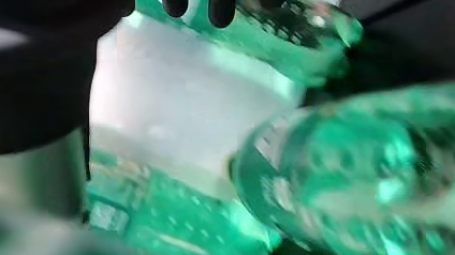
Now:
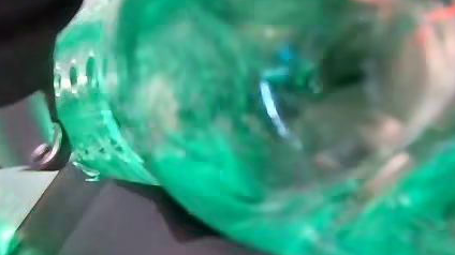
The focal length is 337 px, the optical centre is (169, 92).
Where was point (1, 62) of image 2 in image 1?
on the gripper
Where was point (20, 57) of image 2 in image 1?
on the gripper
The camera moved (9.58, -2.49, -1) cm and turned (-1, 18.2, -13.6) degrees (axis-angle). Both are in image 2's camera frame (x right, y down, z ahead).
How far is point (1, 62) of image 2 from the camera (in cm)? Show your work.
In image 1: it moves with the camera, so can't triangulate
Estimated depth: about 8.5 cm
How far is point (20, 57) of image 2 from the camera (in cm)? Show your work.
In image 1: it moves with the camera, so can't triangulate
Estimated depth: about 8.6 cm
